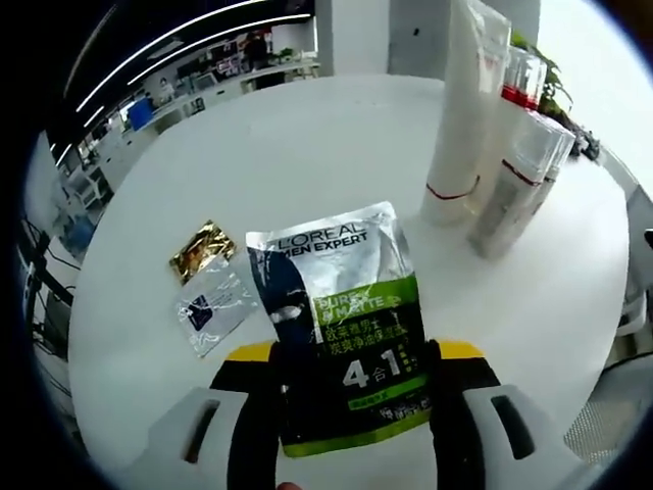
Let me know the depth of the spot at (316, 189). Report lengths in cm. 21.4 centimeters
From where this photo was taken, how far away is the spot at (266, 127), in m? 0.343 meters
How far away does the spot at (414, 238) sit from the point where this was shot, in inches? 6.8 inches
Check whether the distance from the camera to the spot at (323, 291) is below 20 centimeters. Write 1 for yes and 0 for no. 1
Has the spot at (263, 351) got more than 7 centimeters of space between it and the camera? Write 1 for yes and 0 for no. 1
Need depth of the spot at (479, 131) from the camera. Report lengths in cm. 10.8 centimeters
